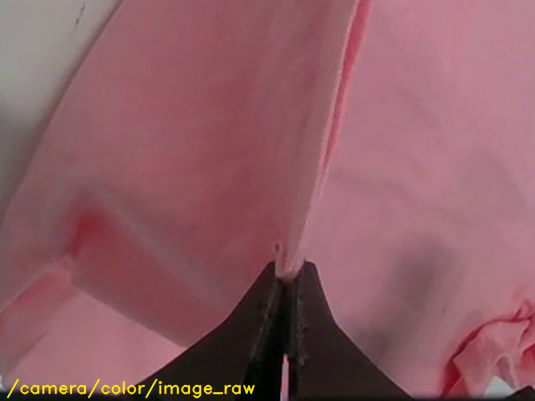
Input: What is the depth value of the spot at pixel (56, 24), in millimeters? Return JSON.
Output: {"value_mm": 203}
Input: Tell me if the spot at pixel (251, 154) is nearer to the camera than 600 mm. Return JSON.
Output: {"value": true}
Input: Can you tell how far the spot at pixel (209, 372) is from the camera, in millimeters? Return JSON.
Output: {"value_mm": 86}
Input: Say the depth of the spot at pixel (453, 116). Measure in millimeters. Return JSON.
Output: {"value_mm": 376}
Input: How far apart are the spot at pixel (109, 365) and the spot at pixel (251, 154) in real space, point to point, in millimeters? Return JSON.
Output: {"value_mm": 100}
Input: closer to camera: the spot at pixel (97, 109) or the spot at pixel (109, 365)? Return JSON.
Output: {"value": "spot at pixel (97, 109)"}
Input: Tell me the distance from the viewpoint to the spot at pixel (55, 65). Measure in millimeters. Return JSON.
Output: {"value_mm": 207}
